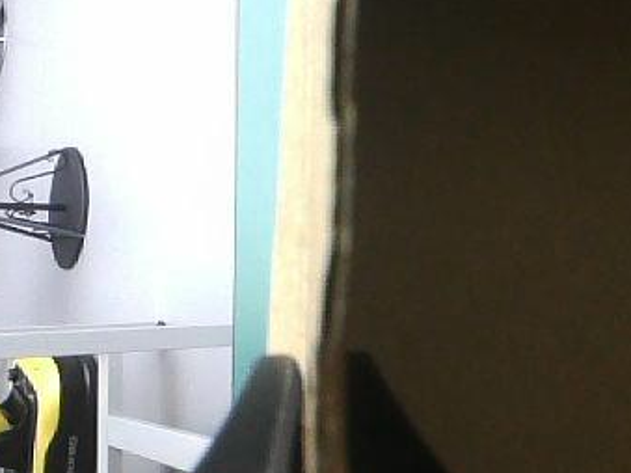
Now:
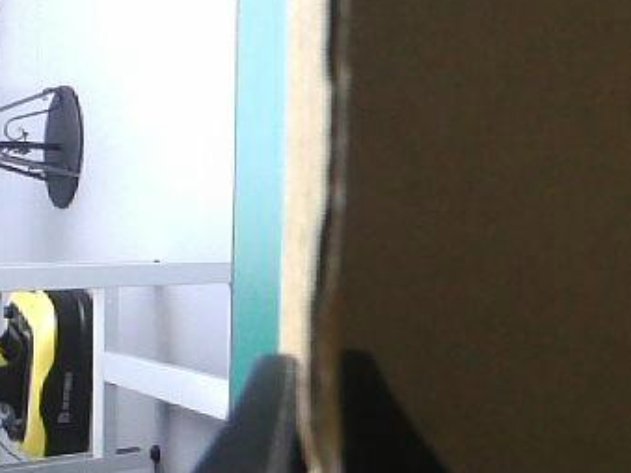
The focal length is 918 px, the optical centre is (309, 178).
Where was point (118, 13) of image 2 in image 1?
[122, 77]
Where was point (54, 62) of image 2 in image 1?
[60, 123]
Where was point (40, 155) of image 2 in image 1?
[45, 216]
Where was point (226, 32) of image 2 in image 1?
[228, 95]
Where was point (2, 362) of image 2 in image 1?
[6, 426]
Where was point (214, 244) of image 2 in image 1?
[216, 306]
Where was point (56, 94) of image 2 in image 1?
[62, 155]
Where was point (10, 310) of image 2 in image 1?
[14, 372]
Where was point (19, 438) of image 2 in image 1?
out of view
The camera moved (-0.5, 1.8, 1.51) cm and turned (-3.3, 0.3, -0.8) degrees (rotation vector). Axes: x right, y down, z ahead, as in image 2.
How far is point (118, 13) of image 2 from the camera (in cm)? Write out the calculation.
Match in image 1: (122, 77)
Lens distortion: small
Without the rotation = (122, 77) rotated by (3.3, -0.3, 0.8) degrees = (117, 20)
Parallax in y = 20 - 13 = 7 px, too small to triangulate
Depth by eye ≈ 276.3 cm
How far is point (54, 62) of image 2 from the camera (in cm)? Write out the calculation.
Match in image 1: (60, 123)
Lens distortion: small
Without the rotation = (60, 123) rotated by (3.3, -0.3, 0.8) degrees = (55, 66)
Parallax in y = 66 - 62 = 4 px, too small to triangulate
Depth by eye ≈ 326.2 cm
